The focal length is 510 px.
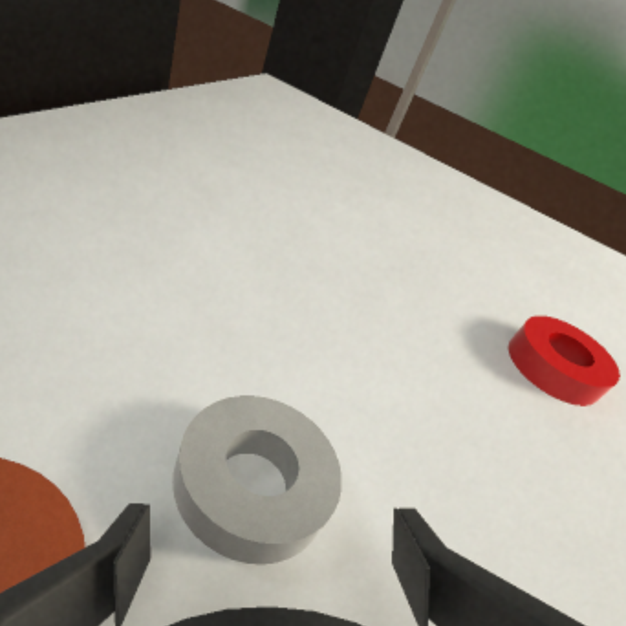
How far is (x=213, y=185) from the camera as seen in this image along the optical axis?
0.416 meters

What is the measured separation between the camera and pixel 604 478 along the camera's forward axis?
1.005 feet

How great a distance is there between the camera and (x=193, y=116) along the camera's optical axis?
1.669ft

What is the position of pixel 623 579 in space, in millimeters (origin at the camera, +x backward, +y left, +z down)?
(-256, -146, 128)

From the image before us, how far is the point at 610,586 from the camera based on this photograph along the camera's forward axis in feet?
0.820

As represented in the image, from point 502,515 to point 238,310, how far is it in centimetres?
18.0

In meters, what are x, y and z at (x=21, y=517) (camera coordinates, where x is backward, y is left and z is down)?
(-0.174, 0.108, 0.076)

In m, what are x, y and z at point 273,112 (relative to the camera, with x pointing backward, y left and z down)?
(-0.587, 0.049, -0.226)

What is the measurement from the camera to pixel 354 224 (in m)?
0.444

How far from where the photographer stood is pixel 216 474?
0.652 ft

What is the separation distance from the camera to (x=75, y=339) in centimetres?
24.9

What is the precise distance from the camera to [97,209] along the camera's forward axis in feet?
1.112

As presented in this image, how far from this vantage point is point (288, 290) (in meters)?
0.342
